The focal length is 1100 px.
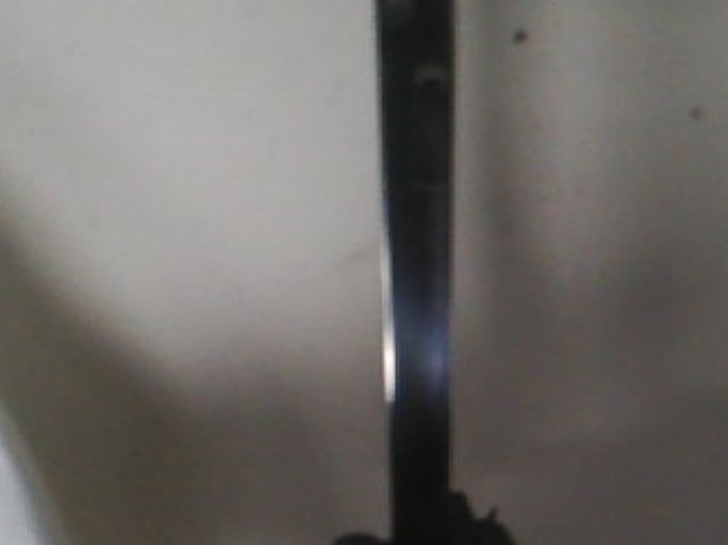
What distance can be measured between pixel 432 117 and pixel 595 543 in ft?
0.204

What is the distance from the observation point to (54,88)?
0.444 feet

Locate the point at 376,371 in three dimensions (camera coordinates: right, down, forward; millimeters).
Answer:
(2, 12, 136)

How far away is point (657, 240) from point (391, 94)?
0.141ft

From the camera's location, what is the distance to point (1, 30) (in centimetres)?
13.5

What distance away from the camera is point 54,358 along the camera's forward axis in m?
0.140

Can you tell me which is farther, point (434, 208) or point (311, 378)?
point (311, 378)

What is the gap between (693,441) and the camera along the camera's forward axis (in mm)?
133

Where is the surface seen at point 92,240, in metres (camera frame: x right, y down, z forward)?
(-0.033, -0.004, 0.137)

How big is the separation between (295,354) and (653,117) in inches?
2.03

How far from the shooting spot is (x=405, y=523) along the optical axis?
0.115 metres

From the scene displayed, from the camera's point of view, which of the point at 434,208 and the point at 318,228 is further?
the point at 318,228

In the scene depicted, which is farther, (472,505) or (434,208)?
(472,505)

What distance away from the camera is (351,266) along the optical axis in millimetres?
135

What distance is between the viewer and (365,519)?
0.139m

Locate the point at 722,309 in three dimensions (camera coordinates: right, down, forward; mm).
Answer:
(43, 4, 130)

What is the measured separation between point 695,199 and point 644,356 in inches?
0.77

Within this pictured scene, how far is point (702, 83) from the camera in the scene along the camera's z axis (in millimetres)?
127

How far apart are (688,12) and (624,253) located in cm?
2.8

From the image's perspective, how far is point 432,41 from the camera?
4.02 inches

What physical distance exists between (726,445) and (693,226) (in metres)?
0.027
